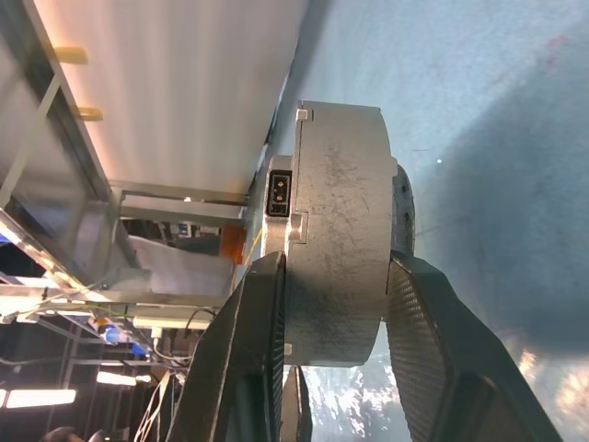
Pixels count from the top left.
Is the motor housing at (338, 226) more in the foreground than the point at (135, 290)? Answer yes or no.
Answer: Yes.
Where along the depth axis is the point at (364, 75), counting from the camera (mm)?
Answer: 303
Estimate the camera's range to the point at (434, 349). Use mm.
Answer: 64
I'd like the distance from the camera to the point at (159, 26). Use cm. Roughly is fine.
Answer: 62
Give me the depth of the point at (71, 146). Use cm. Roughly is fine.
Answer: 78
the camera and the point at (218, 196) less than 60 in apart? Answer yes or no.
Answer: Yes.
